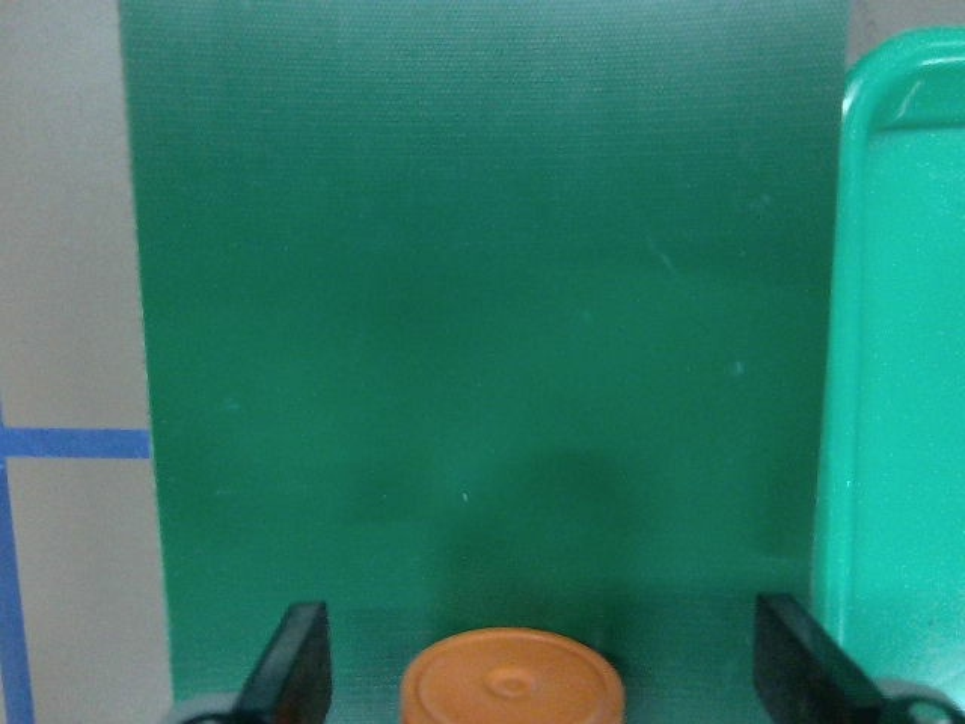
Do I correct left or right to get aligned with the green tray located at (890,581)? right
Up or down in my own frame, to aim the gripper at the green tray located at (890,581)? down
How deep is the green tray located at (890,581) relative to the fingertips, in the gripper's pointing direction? ~7.1 cm
